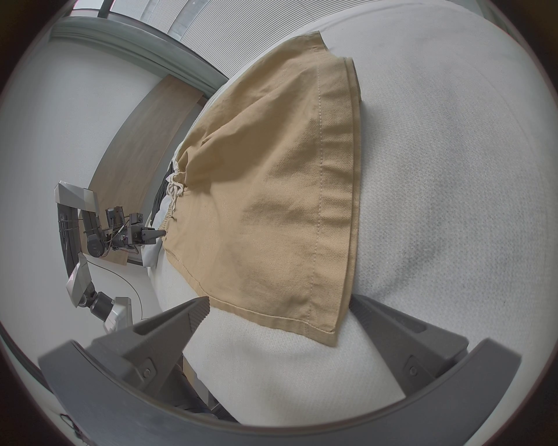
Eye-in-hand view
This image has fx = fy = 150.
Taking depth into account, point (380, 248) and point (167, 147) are 128.3cm apart.
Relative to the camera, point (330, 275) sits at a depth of 8.0cm.
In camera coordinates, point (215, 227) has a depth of 18.9cm.
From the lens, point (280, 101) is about 10.5cm away.
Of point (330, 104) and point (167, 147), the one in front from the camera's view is point (330, 104).
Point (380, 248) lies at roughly 6.7cm from the camera.
